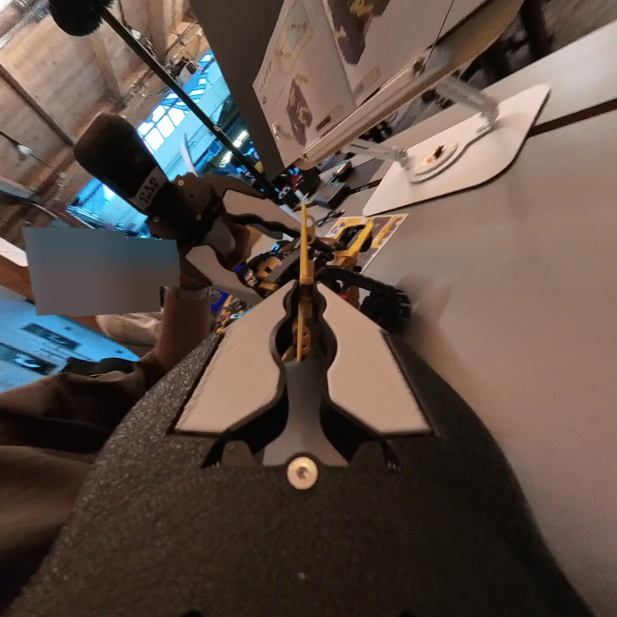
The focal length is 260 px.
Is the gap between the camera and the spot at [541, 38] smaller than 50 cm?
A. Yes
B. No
B
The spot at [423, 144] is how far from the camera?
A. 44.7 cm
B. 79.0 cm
A
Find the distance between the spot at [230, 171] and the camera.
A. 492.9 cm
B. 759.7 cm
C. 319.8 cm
A
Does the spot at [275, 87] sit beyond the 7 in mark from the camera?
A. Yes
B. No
A
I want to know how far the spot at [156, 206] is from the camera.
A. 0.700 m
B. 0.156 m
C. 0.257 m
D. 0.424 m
C
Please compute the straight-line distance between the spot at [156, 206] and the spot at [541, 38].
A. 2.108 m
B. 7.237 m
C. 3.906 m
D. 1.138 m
A
